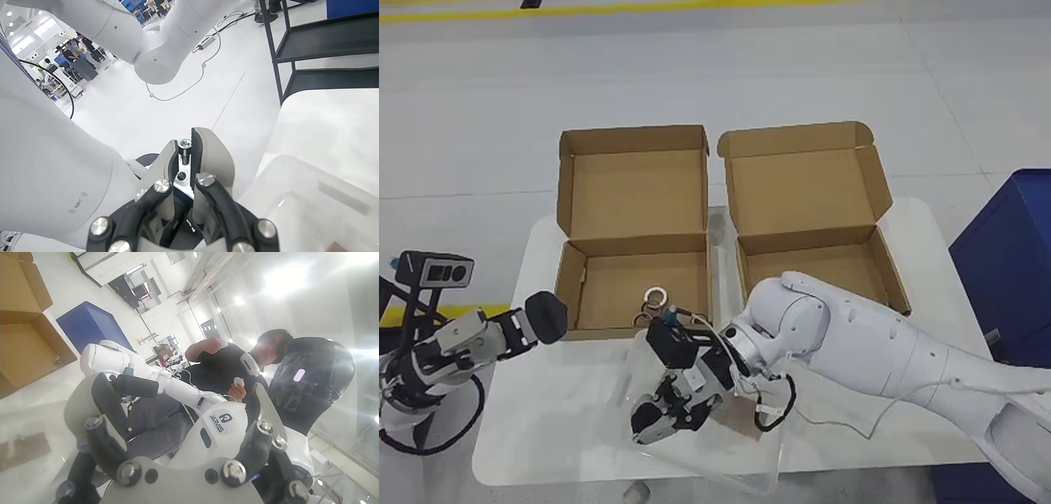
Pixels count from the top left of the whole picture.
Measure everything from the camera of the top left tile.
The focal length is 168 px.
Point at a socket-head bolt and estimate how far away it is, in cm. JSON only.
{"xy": [185, 149], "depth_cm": 11.2}
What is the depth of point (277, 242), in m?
0.06
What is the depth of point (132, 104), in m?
2.59
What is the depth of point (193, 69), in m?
2.35
